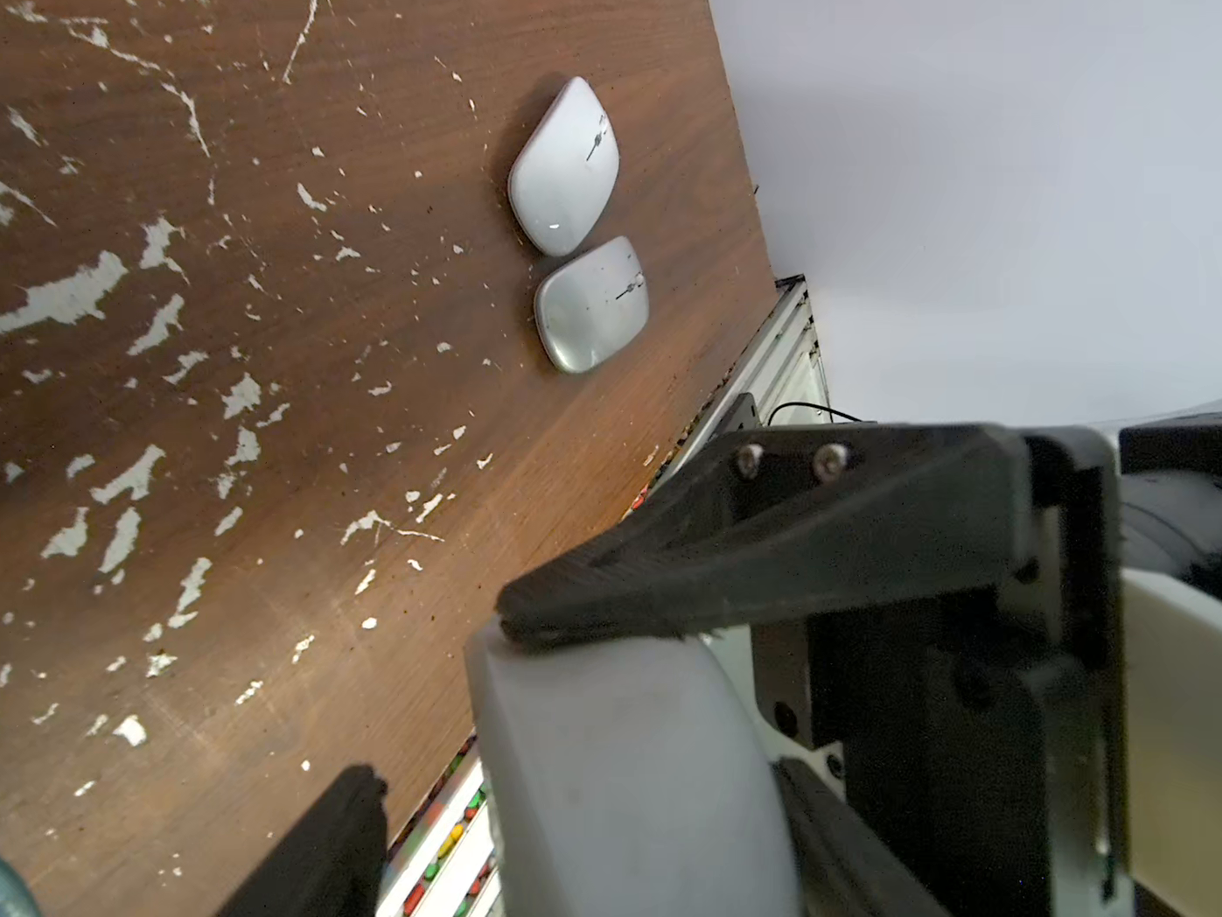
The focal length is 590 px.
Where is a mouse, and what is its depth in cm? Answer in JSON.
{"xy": [593, 297], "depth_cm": 33.7}
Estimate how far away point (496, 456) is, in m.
0.30
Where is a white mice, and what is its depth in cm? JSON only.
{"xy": [564, 172], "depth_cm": 32.0}
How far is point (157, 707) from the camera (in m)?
0.18
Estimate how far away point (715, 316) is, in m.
0.50
